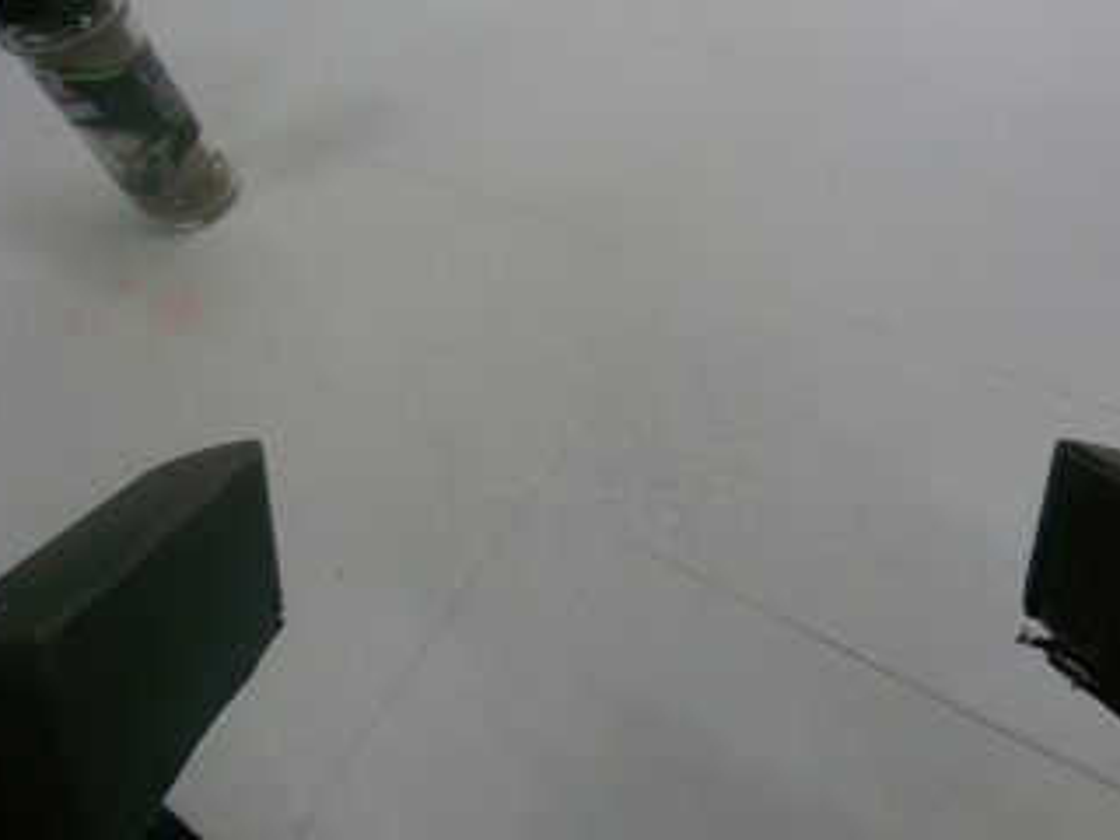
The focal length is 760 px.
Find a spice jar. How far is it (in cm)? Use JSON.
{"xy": [131, 120], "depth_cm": 25.7}
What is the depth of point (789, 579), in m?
0.187
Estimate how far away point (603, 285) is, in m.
0.248
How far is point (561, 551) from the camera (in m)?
0.198
